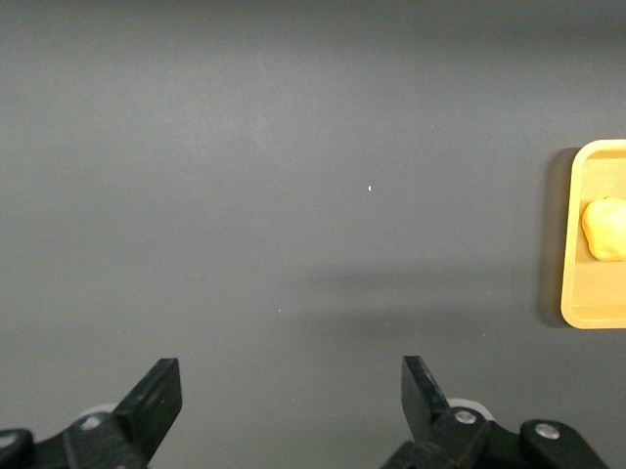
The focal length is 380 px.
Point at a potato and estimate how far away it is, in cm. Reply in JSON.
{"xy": [606, 228], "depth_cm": 50.1}
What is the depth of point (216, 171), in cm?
52.8
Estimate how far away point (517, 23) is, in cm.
49.9
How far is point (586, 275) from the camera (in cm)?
54.4
